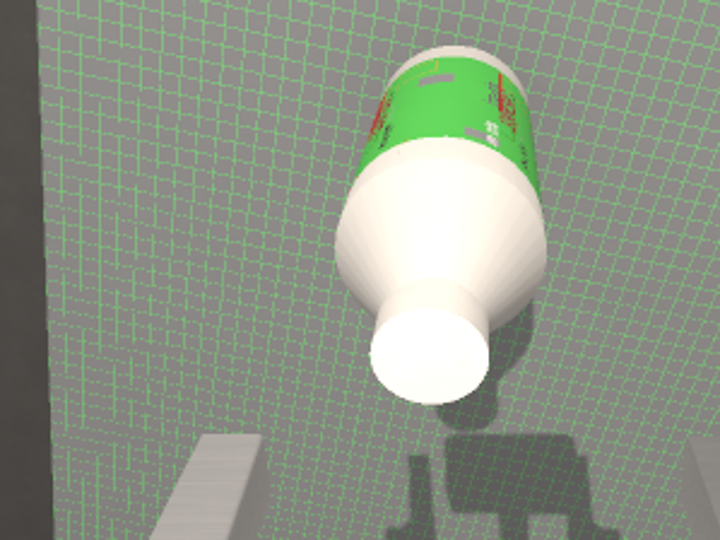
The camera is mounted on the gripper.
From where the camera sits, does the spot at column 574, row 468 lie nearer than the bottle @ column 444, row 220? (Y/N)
N
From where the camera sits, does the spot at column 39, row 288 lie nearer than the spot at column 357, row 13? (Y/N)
N
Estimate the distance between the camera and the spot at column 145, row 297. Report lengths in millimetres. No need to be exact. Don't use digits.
four hundred fourteen millimetres
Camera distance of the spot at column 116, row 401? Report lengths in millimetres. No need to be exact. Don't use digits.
four hundred fifty-five millimetres
